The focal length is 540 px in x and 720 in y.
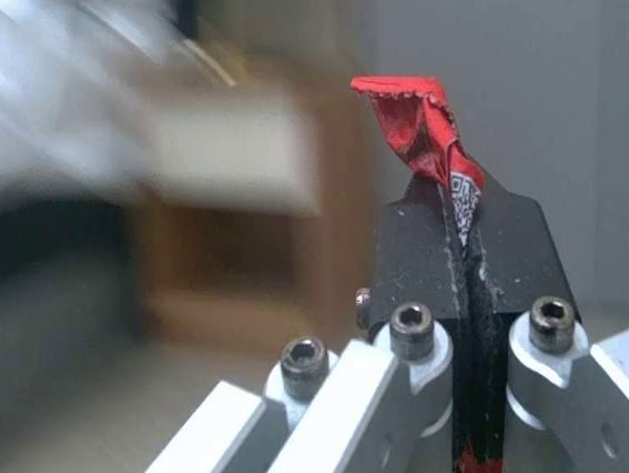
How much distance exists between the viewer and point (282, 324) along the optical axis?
40.88 inches

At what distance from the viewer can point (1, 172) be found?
0.76 m

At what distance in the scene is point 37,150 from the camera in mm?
818

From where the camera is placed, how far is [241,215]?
1.17m
